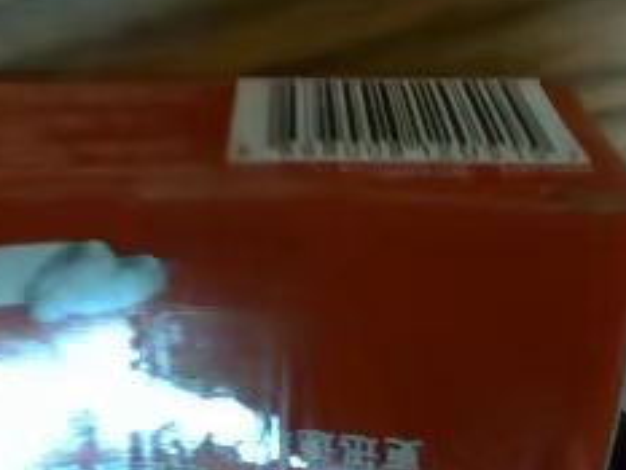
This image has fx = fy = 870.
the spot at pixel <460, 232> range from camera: 0.069 m
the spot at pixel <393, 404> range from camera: 0.074 m
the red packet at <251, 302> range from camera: 0.070 m
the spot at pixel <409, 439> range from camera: 0.076 m
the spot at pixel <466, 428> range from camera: 0.076 m
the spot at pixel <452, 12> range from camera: 0.094 m
